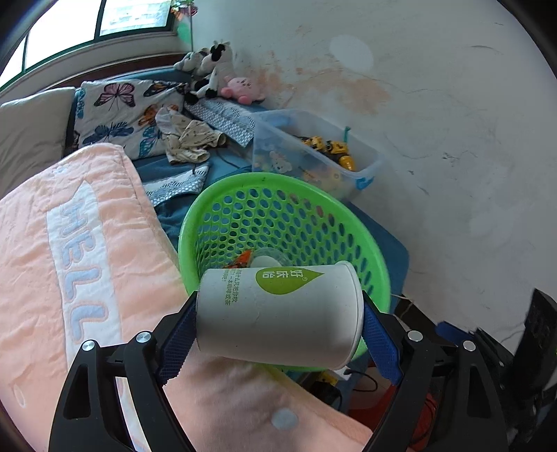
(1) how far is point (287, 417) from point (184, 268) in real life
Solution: roughly 6.2 inches
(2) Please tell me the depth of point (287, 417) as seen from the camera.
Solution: roughly 5.1 inches
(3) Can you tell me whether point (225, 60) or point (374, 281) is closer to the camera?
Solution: point (374, 281)
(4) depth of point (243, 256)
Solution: roughly 14.7 inches
